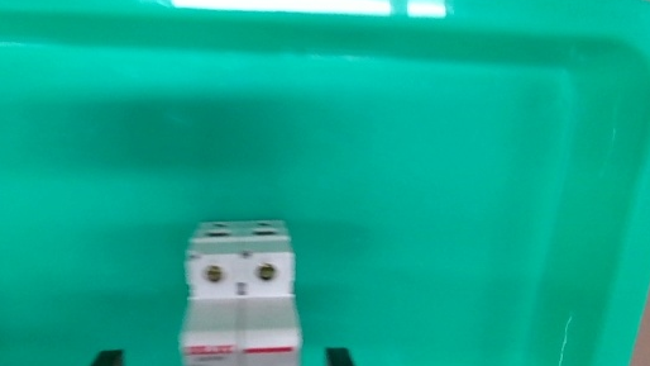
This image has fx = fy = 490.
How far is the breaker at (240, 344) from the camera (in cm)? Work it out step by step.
Physical size ≈ 3.6 cm
Endpoints: (181, 345), (300, 344)
Size in pixels = √((300 − 181)² + (345 − 344)²) = 119 px
Distance = focal length × physical size / size in pixels = 490 × 3.6 / 119 = 14.8 cm
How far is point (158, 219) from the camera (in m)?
0.205
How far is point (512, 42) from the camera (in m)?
0.169
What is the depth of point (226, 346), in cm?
14.8
